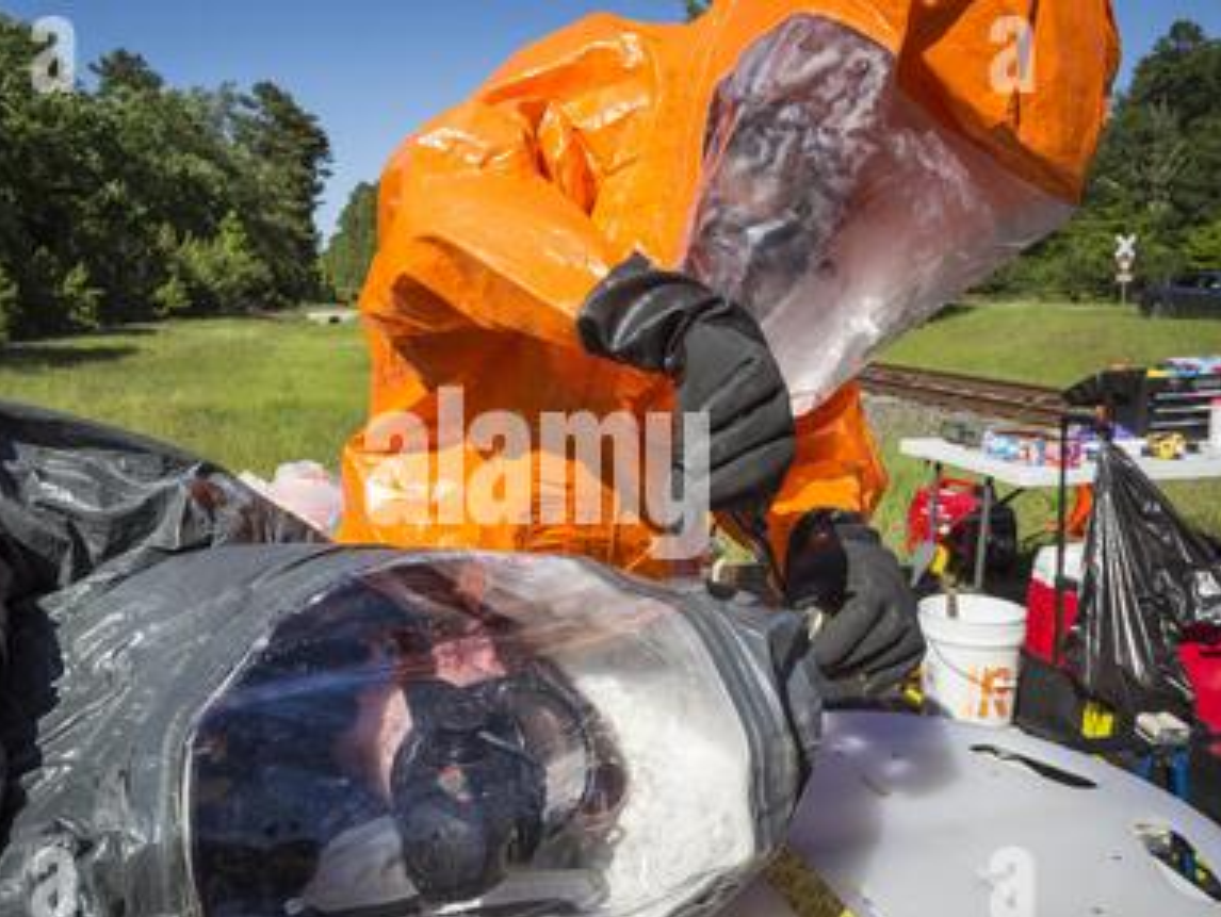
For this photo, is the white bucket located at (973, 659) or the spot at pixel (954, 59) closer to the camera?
the spot at pixel (954, 59)

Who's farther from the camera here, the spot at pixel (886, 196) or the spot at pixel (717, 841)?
the spot at pixel (886, 196)

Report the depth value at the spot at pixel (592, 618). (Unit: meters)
2.05 meters

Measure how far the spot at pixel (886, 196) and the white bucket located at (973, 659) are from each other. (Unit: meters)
2.05 meters

